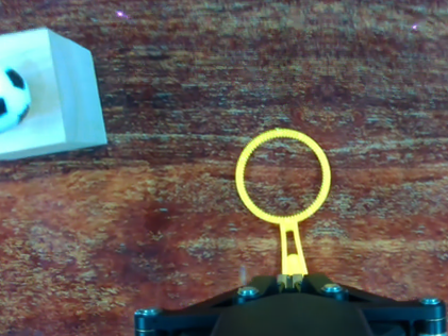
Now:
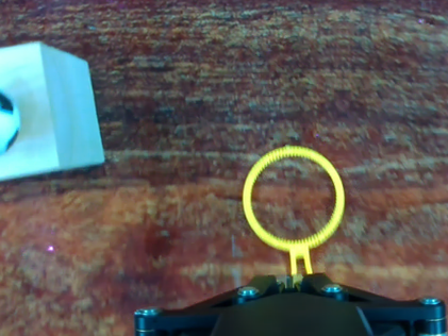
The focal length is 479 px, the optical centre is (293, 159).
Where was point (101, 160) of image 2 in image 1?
[104, 140]
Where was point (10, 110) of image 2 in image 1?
[21, 86]
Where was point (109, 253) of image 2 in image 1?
[111, 228]
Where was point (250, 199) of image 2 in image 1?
[243, 178]
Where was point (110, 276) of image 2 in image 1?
[112, 250]
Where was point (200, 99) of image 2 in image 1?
[195, 85]
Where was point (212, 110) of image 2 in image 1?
[206, 95]
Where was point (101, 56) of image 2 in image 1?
[103, 46]
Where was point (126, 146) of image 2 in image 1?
[127, 129]
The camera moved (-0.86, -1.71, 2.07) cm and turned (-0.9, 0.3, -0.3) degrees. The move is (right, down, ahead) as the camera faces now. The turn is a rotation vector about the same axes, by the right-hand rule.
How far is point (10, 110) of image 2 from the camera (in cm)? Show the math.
Same point in image 1: (21, 86)
Lens distortion: small
With the camera's turn undone = (21, 86) rotated by (0.9, -0.3, 0.3) degrees = (17, 77)
Shift in y = 77 - 110 = -33 px
Pixels from centre = 77 - 159 = -82 px
Depth = (focal length · move down - pixels from centre · move ahead) / shift = (479 · (-1.71) - (-82) · 2.07) / (-33) = (-819.09 - (-169.74)) / (-33) = -649.35 / (-33) = 19.7 cm
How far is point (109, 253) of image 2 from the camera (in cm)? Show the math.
Same point in image 1: (111, 228)
Lens distortion: small
With the camera's turn undone = (111, 228) rotated by (0.9, -0.3, 0.3) degrees = (108, 220)
Shift in y = 220 - 253 = -33 px
Pixels from centre = 220 - 159 = 61 px
Depth = (focal length · move down - pixels from centre · move ahead) / shift = (479 · (-1.71) - 61 · 2.07) / (-33) = (-819.09 - 126.27) / (-33) = -945.36 / (-33) = 28.6 cm
